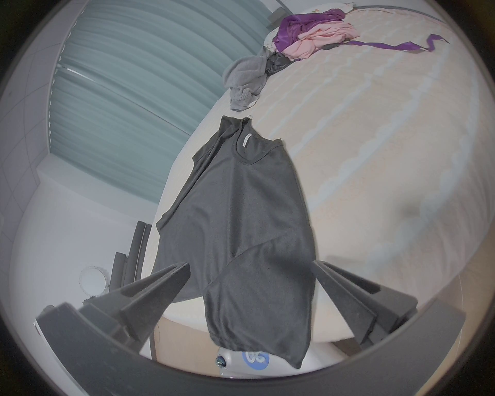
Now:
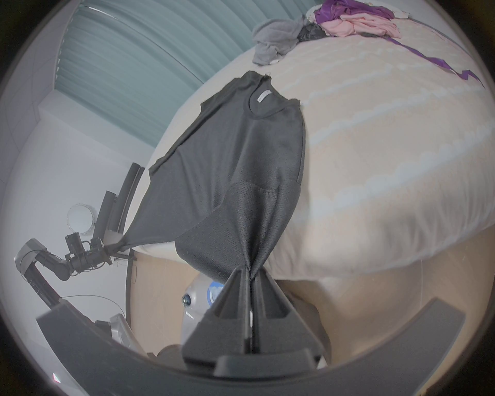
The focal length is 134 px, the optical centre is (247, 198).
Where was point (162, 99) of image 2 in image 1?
[155, 156]
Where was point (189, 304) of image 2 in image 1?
[224, 365]
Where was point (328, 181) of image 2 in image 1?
[354, 245]
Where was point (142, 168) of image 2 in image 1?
[149, 225]
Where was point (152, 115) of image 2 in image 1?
[149, 172]
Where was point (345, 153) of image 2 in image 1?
[364, 206]
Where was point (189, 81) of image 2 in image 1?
[177, 135]
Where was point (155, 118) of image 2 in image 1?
[152, 175]
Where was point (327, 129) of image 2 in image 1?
[335, 178]
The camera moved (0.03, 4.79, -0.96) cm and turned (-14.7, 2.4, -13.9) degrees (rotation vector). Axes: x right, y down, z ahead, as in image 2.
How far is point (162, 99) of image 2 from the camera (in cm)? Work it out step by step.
Same point in image 1: (155, 156)
Lens distortion: too large to triangulate
Depth by eye ≈ 136.9 cm
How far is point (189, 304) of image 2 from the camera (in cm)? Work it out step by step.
Same point in image 1: (224, 365)
Lens distortion: too large to triangulate
Depth by eye ≈ 35.3 cm
